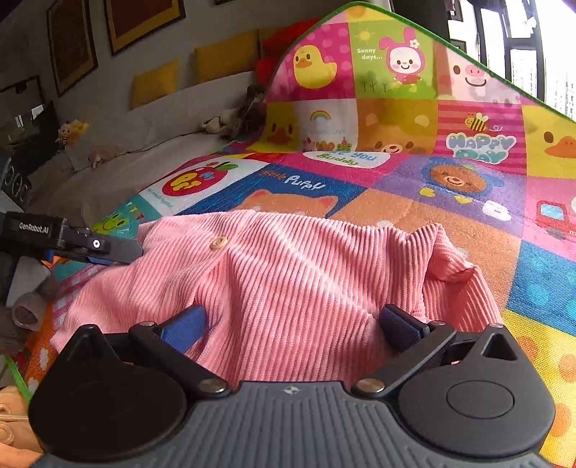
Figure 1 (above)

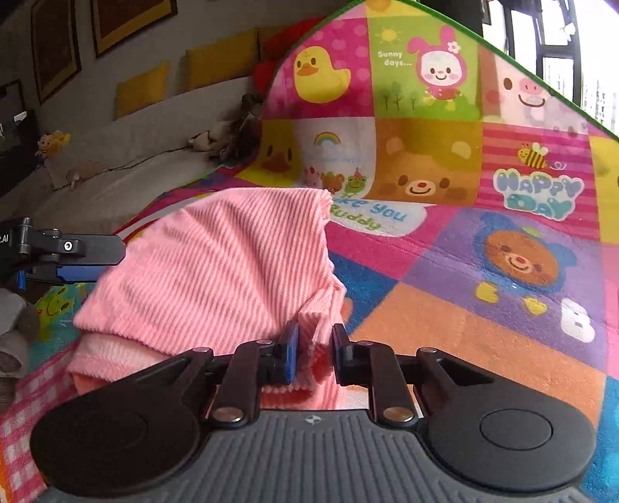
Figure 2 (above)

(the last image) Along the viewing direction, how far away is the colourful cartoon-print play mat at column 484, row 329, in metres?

0.176 m

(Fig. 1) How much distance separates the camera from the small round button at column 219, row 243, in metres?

0.153 m

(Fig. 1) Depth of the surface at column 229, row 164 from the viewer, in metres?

0.484 m

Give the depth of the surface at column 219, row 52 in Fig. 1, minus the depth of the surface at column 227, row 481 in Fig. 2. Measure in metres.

1.145 m

